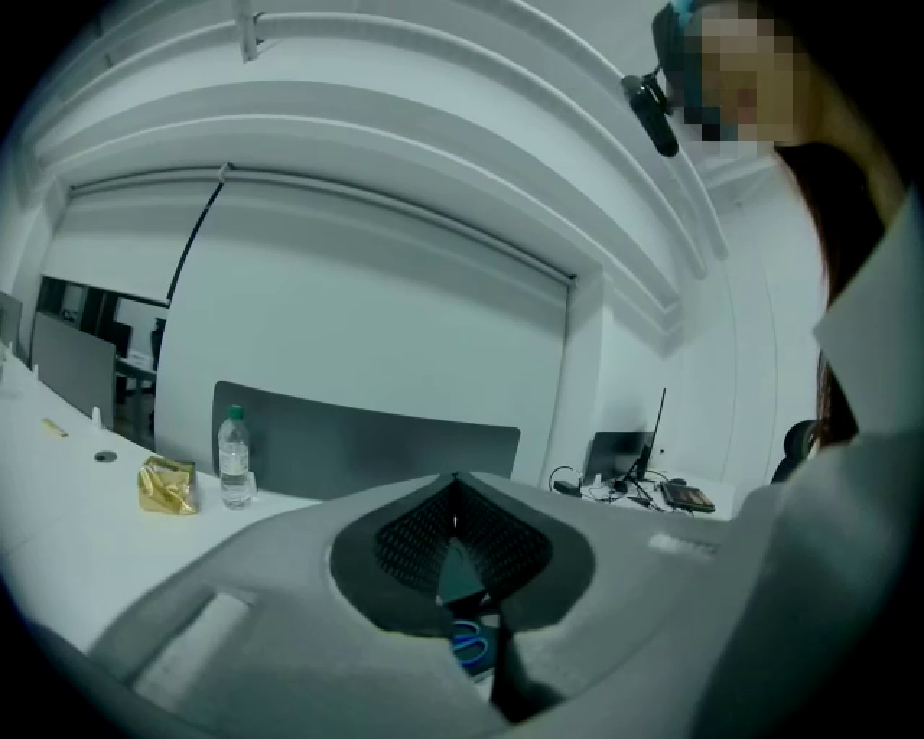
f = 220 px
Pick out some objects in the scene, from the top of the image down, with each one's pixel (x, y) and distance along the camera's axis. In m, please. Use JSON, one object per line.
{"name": "white roller blind", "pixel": [311, 295], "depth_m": 0.656}
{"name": "grey desk divider", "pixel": [305, 448], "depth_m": 0.426}
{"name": "black computer monitor", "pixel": [611, 455], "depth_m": 0.862}

